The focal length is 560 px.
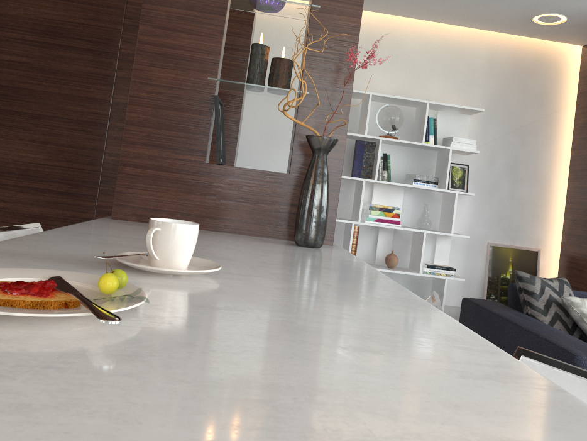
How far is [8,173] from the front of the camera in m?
2.95

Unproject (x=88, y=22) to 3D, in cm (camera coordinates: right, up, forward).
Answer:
(-111, 107, 293)

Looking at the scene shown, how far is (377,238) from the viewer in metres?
4.90

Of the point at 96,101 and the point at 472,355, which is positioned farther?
the point at 96,101

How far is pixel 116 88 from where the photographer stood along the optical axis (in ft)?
9.74

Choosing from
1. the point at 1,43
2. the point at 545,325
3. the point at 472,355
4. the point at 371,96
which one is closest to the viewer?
the point at 472,355

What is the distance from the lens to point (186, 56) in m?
1.78

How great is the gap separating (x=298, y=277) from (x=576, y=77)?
16.0 feet

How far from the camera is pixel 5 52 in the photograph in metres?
2.91

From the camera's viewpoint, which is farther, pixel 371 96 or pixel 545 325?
pixel 371 96

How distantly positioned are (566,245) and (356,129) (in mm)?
2086

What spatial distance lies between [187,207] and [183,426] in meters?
1.47

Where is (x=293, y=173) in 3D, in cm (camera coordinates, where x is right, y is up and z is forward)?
(0, 16, 184)

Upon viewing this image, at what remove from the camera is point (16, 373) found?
0.44m

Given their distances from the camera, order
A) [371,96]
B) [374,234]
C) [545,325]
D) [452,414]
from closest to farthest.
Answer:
[452,414] → [545,325] → [371,96] → [374,234]

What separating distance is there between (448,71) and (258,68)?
3.48m

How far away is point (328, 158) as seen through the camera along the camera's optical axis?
1.84 m

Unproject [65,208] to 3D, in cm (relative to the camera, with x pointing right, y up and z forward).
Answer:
(-122, 7, 299)

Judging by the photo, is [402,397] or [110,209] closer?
[402,397]

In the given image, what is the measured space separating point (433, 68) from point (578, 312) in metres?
2.91

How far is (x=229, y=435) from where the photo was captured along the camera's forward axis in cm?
38

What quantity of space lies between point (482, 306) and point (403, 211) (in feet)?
7.50

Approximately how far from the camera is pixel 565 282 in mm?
2773
